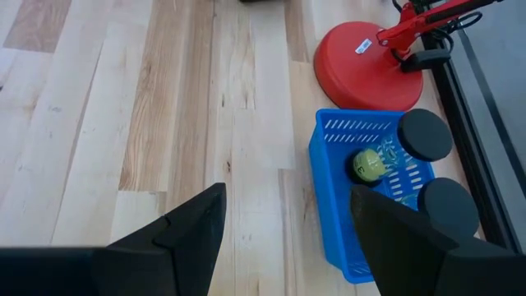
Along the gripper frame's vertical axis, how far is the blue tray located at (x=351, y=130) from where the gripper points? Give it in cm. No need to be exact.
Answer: You'd move 3 cm down.
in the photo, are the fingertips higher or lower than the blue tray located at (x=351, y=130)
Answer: The fingertips are lower in the photo.
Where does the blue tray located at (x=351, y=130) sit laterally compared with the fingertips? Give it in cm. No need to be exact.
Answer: About 8 cm to the right.
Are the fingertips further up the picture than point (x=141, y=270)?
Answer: Yes.
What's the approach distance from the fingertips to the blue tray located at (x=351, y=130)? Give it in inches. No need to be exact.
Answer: Something like 7 in.
